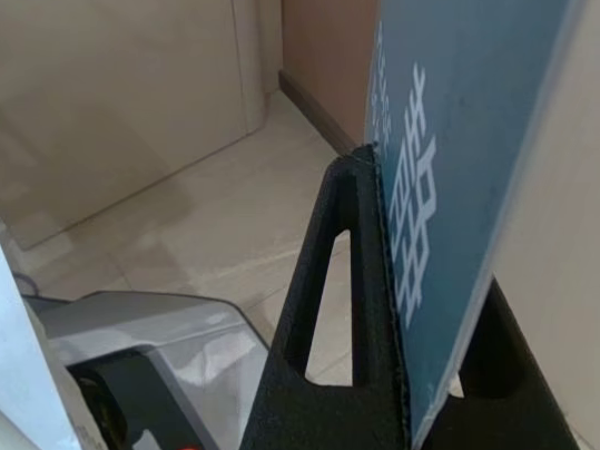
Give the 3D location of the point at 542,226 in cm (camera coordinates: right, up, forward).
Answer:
(24.5, -0.1, 72.4)

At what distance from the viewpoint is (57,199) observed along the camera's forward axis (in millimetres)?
1039

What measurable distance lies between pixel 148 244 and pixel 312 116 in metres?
0.336

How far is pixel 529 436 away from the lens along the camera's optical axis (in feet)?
0.257

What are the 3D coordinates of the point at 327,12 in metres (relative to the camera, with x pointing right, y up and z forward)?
(0.037, 0.295, 0.989)

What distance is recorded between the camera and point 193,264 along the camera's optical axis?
3.486ft

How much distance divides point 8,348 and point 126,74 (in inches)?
31.38

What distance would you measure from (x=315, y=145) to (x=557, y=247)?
1.723ft

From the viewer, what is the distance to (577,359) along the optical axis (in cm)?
80.8

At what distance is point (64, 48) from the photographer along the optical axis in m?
0.871

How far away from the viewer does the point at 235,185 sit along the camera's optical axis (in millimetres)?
1135

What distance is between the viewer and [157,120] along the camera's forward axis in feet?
3.457

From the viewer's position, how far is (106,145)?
1.025 metres

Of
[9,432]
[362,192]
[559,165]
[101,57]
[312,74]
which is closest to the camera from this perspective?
[362,192]

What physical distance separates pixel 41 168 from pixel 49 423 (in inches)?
31.71

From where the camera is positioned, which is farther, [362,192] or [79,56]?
[79,56]

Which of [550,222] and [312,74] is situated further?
[312,74]

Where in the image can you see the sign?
(478, 30)
